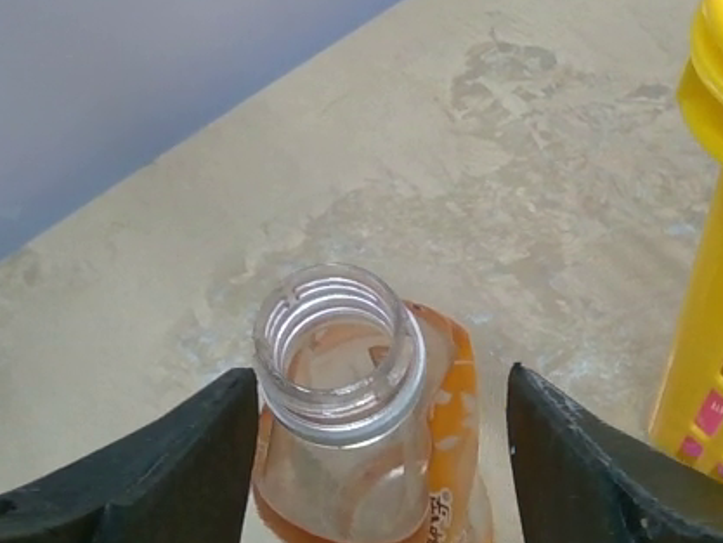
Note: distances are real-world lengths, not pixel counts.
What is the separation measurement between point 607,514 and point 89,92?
0.41 meters

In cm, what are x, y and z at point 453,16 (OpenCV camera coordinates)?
(6.1, -17.0, 45.8)

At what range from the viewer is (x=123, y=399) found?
0.35 metres

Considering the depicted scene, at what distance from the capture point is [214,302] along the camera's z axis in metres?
0.38

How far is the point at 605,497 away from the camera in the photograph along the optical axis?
0.08m

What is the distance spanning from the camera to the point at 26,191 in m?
0.43

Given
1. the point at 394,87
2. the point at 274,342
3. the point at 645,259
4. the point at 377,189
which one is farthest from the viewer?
the point at 394,87

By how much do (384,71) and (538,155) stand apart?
117 mm

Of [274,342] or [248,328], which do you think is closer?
[274,342]

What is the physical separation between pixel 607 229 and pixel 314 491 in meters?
0.27

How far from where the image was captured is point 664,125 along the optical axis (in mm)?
391

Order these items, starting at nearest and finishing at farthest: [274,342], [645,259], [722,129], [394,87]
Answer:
1. [722,129]
2. [274,342]
3. [645,259]
4. [394,87]

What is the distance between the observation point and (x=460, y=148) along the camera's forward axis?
0.40 meters

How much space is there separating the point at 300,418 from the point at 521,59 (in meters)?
0.36

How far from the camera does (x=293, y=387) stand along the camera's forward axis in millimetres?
134

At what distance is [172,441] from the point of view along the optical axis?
10.0 centimetres

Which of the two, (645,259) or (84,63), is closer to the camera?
(645,259)

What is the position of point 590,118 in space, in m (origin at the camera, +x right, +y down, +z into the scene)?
(0.135, -0.090, 0.401)

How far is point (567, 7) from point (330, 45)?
162 millimetres

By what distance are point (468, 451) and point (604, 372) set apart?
0.19m

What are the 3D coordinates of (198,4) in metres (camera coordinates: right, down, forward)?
(-0.098, -0.160, 0.418)

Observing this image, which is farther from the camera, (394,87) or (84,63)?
(394,87)

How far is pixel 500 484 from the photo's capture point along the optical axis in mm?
306
